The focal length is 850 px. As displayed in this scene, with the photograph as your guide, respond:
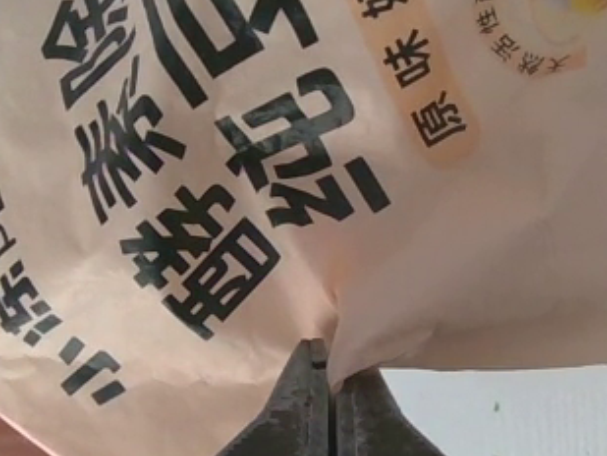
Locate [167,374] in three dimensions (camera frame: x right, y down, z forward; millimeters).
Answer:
(-24, 26, 150)

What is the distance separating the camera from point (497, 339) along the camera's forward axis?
13.9cm

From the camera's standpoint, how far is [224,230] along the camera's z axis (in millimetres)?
142

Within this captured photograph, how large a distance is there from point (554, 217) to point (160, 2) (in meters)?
0.074

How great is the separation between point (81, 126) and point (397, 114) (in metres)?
0.056

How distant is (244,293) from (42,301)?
41mm

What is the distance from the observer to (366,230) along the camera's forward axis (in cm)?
13.7

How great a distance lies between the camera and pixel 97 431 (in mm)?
157

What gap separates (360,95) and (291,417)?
5.5cm

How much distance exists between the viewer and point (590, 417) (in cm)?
33.0

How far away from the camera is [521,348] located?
0.140 m

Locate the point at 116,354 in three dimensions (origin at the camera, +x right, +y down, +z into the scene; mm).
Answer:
(-33, 23, 153)

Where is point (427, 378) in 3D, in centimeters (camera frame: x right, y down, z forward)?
(6.2, 7.6, 42.2)

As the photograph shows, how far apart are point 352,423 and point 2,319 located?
0.086m

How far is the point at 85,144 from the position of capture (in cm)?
15.1

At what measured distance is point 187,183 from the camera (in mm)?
143

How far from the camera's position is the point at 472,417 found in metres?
0.395

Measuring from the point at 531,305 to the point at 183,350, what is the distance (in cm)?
6.0
